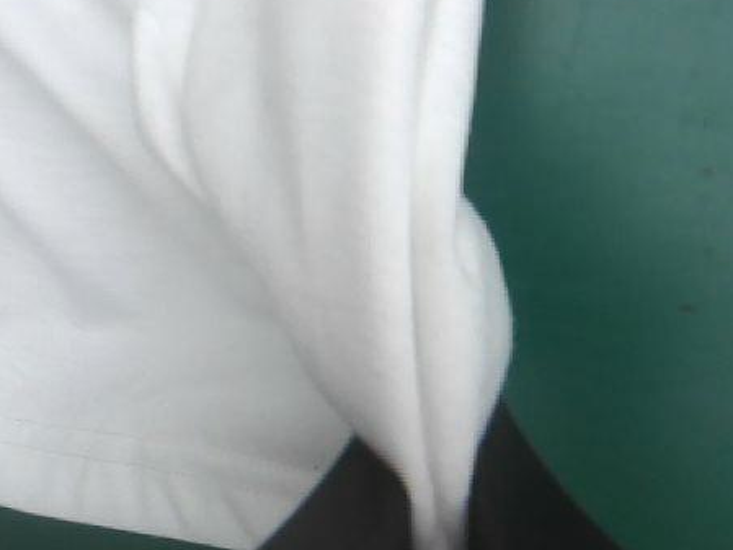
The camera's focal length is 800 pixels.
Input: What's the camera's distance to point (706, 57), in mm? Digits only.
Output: 187
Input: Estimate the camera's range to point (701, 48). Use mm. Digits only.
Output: 187
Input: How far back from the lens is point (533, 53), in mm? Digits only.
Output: 195
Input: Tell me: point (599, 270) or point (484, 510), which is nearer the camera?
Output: point (484, 510)
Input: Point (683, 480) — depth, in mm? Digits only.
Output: 209
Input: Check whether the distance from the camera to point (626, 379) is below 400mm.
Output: yes
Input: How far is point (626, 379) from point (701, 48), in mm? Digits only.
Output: 85
